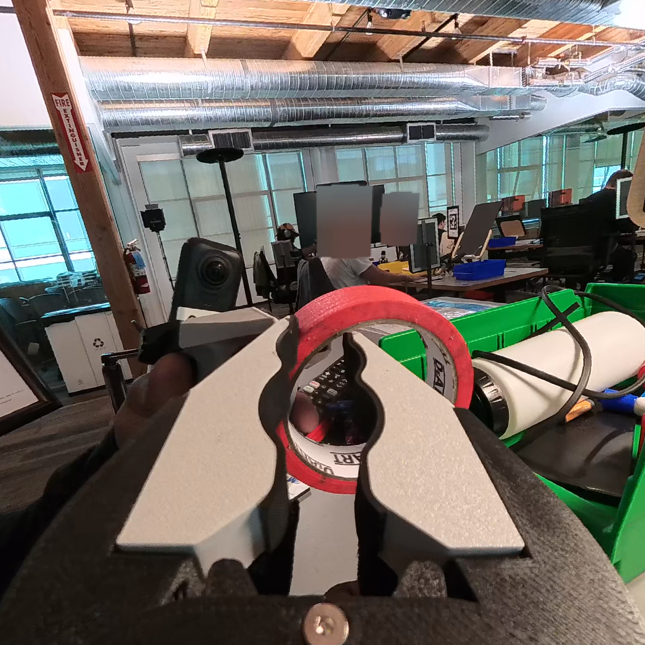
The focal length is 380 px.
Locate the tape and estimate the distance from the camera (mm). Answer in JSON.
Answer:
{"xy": [384, 307], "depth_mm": 145}

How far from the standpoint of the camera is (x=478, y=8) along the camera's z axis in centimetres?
318.6

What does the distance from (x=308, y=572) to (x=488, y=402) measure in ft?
0.589

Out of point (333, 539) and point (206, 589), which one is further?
point (333, 539)

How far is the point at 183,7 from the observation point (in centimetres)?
377.5

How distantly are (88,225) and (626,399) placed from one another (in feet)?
10.236

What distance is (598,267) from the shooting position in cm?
333.3

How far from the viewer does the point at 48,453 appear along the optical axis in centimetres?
239.7

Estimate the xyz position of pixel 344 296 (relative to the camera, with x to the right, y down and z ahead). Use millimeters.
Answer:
(8, -9, 149)

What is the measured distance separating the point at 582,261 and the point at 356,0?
2652 mm

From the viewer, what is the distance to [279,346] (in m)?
0.119

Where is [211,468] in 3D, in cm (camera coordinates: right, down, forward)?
(-2.2, 3.0, 7.5)

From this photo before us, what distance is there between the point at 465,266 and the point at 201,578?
282.2 centimetres

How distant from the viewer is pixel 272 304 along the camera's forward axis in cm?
471.8

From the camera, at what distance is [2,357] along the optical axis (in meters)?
0.594

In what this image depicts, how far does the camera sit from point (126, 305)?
281.6 centimetres

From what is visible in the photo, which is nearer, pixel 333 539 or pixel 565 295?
pixel 333 539
